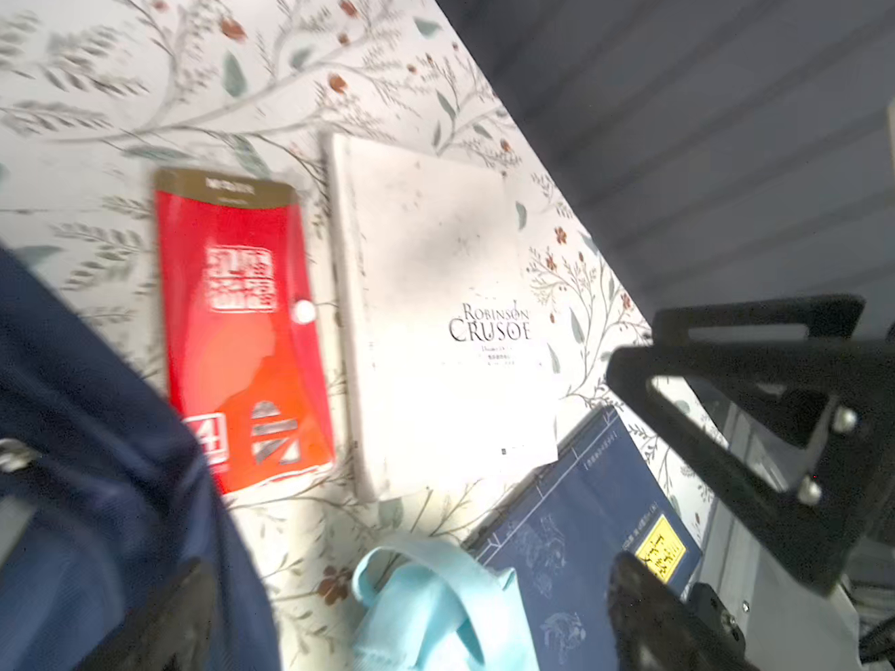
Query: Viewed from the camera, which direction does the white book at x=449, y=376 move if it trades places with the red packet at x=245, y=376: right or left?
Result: left
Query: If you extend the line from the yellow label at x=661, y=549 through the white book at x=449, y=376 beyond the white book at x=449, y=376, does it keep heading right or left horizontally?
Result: left
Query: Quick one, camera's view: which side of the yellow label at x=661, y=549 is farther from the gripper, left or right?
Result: right
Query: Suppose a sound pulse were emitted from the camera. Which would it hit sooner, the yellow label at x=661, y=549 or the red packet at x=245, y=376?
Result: the red packet
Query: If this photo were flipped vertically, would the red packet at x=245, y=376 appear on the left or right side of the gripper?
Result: left
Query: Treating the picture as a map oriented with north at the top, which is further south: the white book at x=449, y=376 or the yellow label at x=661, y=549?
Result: the yellow label
